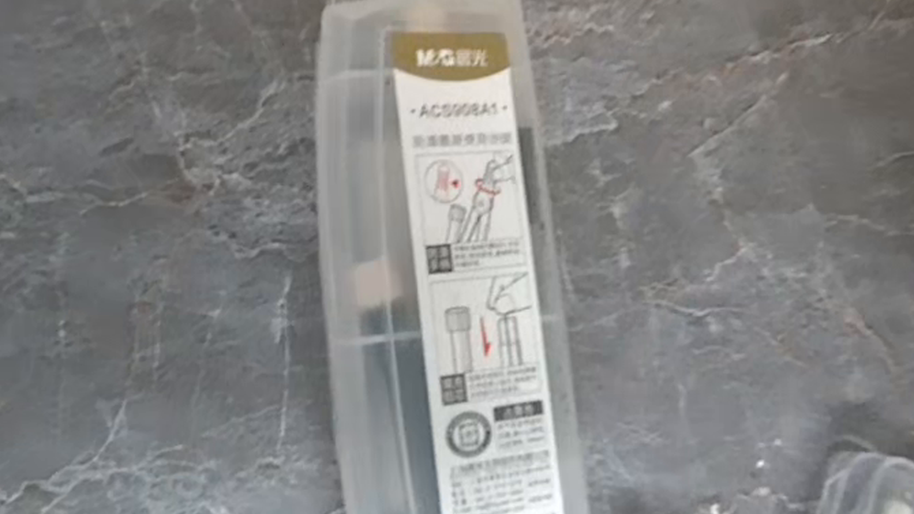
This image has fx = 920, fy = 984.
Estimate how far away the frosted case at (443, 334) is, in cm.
17.4
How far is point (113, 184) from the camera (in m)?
0.169
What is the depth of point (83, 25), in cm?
17.1
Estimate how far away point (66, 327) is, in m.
0.162
